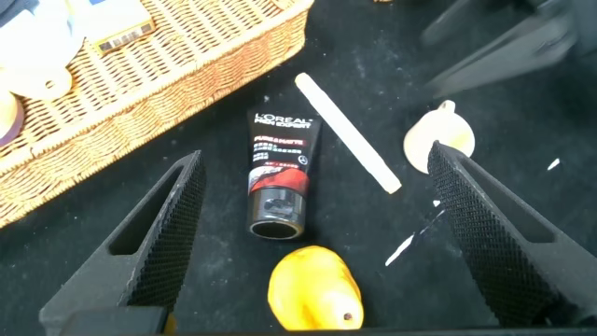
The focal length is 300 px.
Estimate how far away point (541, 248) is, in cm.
7.2
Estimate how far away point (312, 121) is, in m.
0.31
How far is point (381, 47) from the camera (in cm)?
35.3
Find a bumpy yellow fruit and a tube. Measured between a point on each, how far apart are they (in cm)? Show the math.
Bumpy yellow fruit: pixel (313, 293), depth: about 19.8 cm
Tube: pixel (284, 135), depth: about 28.4 cm
Difference across the image: about 11.5 cm
Depth difference = 28.4 - 19.8 = 8.6 cm
Total distance = sqrt(difference across the image^2 + depth difference^2) = sqrt(11.5^2 + 8.6^2) = 14.4 cm
